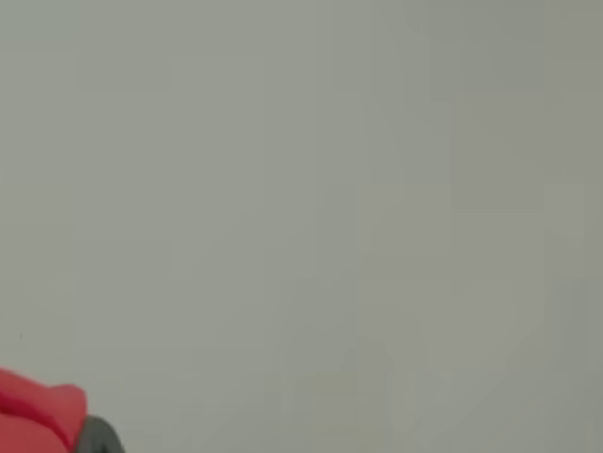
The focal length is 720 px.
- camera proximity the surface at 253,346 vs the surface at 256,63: the surface at 256,63
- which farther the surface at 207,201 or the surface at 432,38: the surface at 432,38
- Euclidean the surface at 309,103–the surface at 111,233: 4.5 in
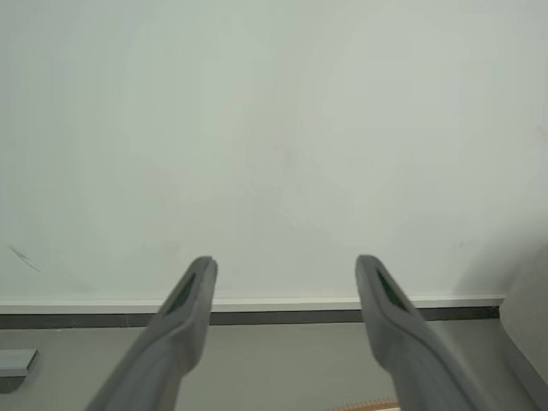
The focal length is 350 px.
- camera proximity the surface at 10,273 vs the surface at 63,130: the surface at 63,130
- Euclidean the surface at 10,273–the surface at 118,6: 20.1 in
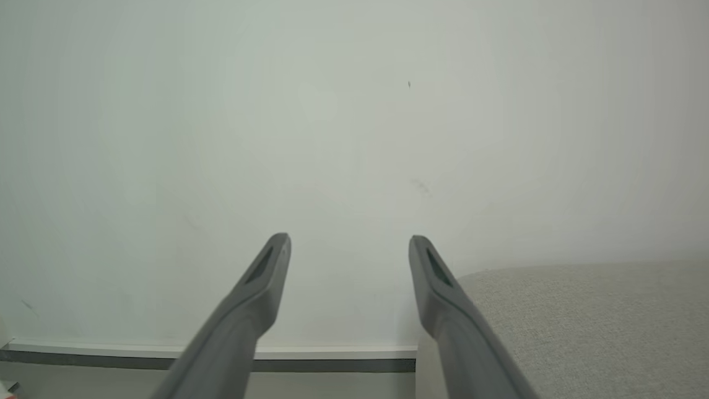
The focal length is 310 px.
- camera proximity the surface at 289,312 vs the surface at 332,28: the surface at 332,28
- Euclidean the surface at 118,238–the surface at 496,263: 29.5 in
